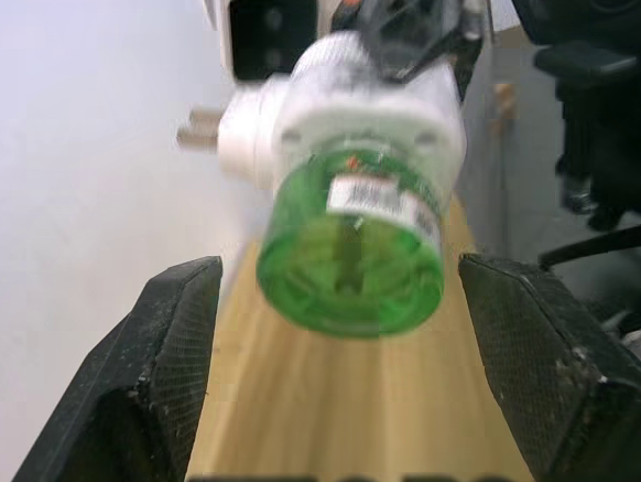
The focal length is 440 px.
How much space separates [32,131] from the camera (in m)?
0.312

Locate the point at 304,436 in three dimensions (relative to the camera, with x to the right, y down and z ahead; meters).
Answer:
(-0.013, 0.153, 0.338)

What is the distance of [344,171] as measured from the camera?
0.332 feet

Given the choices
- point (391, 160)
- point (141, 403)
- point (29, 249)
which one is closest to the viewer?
point (141, 403)

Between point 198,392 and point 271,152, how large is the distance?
0.216ft

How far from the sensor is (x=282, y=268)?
10.1 centimetres

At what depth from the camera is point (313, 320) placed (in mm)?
112

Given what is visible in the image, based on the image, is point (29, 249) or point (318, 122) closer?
point (318, 122)

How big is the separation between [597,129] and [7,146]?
0.967 m

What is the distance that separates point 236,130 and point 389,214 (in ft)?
0.186

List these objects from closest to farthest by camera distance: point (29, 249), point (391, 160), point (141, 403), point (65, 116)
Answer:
point (141, 403) < point (391, 160) < point (29, 249) < point (65, 116)

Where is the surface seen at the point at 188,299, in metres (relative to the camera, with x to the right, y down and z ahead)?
(-0.024, 0.011, 0.080)

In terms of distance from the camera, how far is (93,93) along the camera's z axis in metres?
0.386

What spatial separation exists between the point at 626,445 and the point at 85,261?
353mm

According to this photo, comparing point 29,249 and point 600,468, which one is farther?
point 29,249

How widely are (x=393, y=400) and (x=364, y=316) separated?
255 mm

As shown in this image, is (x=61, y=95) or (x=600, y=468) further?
(x=61, y=95)

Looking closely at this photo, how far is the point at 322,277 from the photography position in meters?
0.104

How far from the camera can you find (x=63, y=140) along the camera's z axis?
0.339 metres

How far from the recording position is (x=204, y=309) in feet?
0.299

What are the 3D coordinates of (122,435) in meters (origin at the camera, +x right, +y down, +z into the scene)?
(-0.028, 0.028, 0.061)

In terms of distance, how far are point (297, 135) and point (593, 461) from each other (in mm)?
89

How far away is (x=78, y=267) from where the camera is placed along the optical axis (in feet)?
1.064
